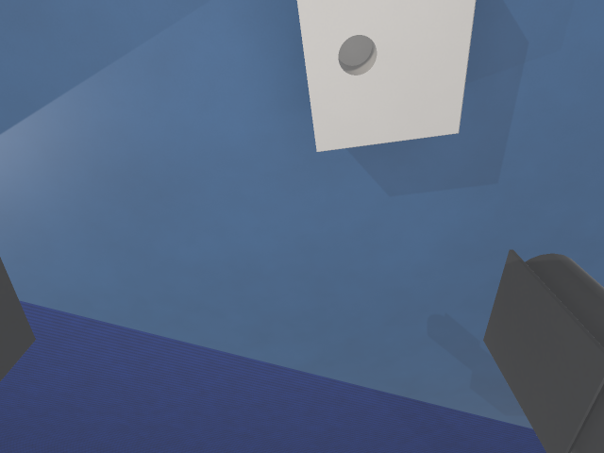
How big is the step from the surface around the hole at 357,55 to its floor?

1.2 centimeters

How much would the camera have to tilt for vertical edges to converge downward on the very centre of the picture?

40°

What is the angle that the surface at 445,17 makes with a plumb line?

90°

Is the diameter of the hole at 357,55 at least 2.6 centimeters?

no

